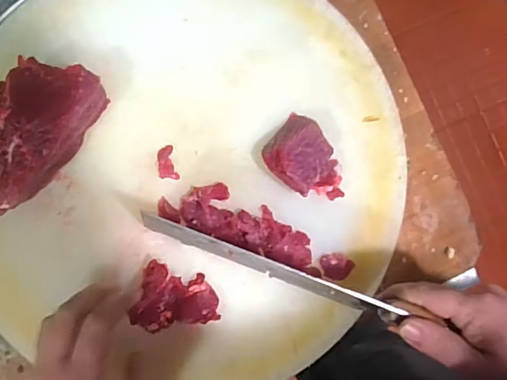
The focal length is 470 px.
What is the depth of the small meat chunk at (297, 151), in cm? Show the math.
Edge pixels: (273, 135), (343, 196)
Physical span ≈ 8.3 cm
Span in the image = √((343 − 273)² + (196 − 135)²) = 93 px
Depth = focal length × physical span / span in the image = 470 × 8.3 / 93 = 41.9 cm
